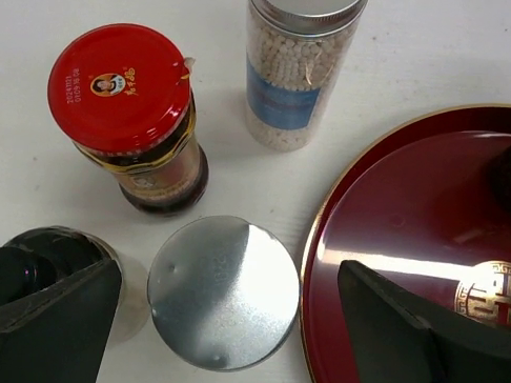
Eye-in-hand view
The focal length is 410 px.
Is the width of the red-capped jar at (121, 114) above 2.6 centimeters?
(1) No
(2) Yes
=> 2
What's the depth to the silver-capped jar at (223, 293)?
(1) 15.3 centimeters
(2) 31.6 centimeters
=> 1
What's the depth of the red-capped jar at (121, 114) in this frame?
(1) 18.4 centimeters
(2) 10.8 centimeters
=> 1
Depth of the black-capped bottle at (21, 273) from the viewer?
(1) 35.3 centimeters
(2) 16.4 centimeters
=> 2
